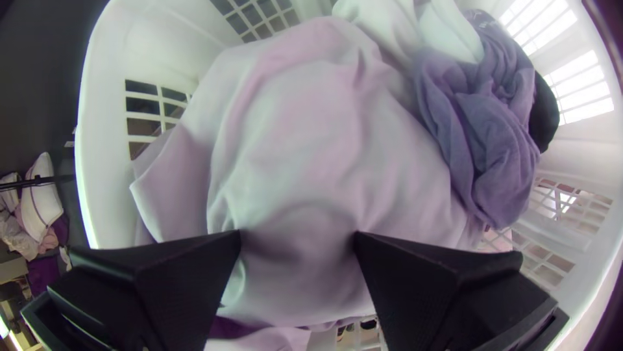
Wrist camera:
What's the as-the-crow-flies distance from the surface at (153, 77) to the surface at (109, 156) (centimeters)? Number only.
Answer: 9.4
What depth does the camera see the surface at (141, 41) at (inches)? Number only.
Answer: 5.6
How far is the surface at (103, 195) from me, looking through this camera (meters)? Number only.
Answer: 0.103
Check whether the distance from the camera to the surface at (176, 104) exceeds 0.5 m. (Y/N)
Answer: N.
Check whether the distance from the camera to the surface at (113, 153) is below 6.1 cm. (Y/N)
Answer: N.
